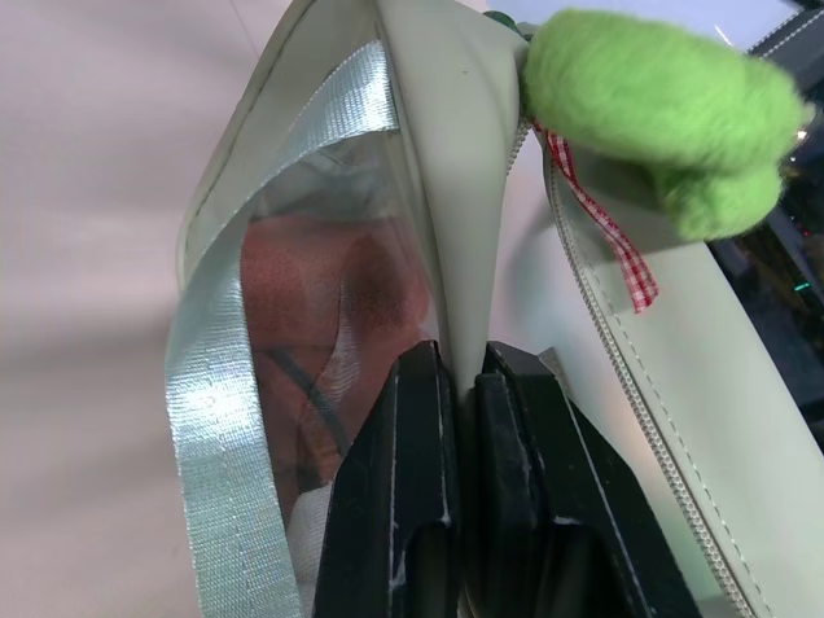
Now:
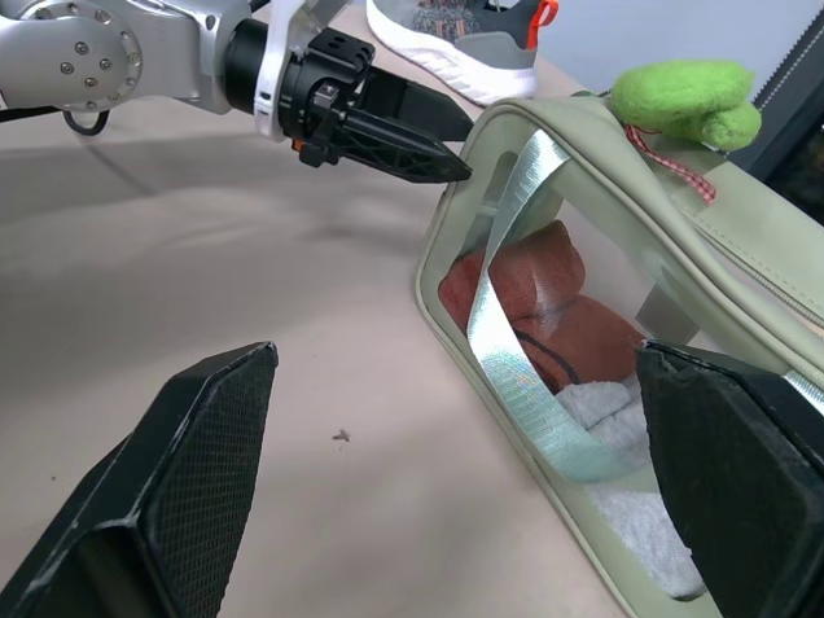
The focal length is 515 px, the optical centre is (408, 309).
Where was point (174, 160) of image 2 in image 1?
out of view
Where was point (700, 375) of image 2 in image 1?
on the gripper
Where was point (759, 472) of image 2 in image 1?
on the gripper
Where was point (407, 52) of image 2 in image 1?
out of view
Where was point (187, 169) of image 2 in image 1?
out of view
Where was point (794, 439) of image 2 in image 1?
on the gripper
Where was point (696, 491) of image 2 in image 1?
on the gripper
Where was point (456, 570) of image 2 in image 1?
out of view
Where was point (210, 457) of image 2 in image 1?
on the gripper
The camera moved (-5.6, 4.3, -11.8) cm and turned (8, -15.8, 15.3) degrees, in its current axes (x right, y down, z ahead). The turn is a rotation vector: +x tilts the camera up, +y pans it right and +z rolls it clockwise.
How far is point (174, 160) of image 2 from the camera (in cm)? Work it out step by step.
Same point in image 1: out of view, so can't triangulate
Depth by eye: about 35.6 cm
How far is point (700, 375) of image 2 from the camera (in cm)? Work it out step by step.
Same point in image 1: it moves with the camera, so can't triangulate
Depth by eye: about 7.7 cm
